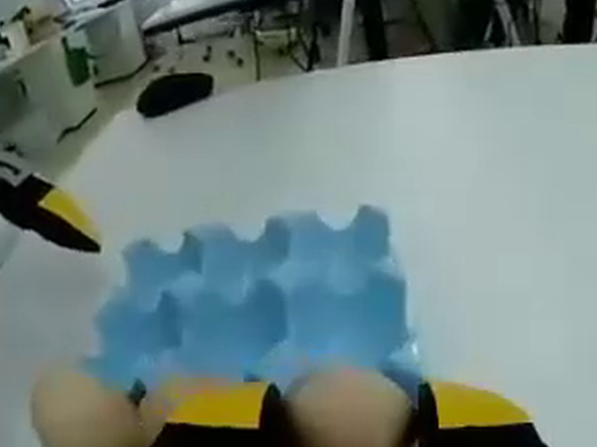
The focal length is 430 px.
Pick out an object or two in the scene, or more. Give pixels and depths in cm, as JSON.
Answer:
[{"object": "blue egg tray", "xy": [250, 293], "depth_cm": 19.2}]

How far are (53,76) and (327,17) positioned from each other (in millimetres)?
1975

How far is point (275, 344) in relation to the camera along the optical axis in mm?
157

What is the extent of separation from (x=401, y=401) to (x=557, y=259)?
5.83 inches

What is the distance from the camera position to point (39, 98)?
8.581ft

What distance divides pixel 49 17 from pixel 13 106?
711 mm

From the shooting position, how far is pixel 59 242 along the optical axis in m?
0.232

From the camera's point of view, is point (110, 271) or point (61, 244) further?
point (110, 271)

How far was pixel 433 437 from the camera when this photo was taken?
80 mm

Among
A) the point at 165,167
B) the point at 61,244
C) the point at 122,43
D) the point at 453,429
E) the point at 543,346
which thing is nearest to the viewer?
the point at 453,429

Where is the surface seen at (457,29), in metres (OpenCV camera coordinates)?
(0.745, -0.918, 1.784)

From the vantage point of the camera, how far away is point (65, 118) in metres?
2.737

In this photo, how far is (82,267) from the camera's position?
0.283m

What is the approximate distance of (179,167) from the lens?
36.8cm

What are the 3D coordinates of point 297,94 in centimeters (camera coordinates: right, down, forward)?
(-0.3, -14.0, 45.2)

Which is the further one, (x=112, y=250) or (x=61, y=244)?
(x=112, y=250)

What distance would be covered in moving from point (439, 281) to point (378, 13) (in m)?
0.570

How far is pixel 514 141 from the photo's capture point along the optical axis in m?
0.300
